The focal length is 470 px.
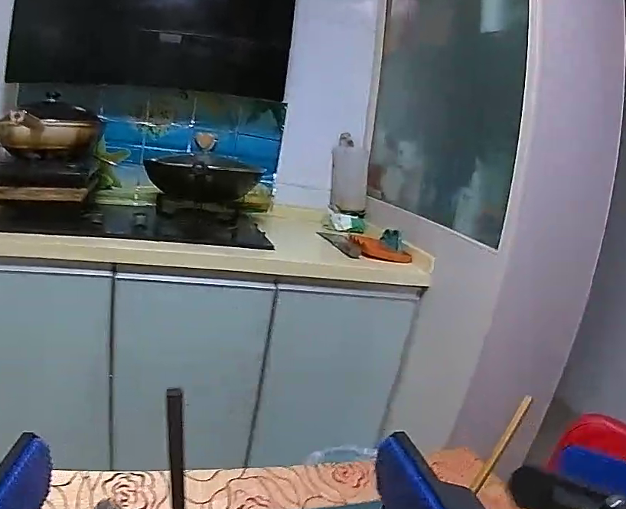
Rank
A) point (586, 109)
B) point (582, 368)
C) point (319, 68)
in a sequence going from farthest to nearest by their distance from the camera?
point (582, 368), point (319, 68), point (586, 109)

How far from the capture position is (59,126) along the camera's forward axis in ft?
3.274

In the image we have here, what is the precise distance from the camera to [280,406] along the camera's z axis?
3.799 ft

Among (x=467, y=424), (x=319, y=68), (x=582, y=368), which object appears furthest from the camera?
(x=582, y=368)

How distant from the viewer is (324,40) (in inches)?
58.78

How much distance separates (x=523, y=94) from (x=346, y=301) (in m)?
0.629

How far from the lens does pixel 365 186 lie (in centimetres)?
156.0

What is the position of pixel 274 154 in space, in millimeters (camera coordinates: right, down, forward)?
(-120, -331, 1545)

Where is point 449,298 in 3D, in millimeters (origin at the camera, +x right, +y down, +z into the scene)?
(325, 96, 1081)

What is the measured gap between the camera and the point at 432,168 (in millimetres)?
1222

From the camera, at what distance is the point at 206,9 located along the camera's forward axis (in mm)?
1247

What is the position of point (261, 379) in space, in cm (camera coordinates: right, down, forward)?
(-12.2, 30.4, 112.0)

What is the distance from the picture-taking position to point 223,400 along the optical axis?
3.633ft

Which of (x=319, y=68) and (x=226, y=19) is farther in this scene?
(x=319, y=68)

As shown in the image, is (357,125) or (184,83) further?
(357,125)

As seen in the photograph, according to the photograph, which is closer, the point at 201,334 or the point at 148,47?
the point at 201,334

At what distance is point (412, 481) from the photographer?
95 millimetres

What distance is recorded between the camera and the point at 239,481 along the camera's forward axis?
0.475m

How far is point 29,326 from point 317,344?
0.688 meters

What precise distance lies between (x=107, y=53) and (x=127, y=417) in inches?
40.34

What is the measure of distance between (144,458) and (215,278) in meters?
0.532

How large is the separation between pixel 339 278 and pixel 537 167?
0.521 meters

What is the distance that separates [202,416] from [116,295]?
38.3 cm
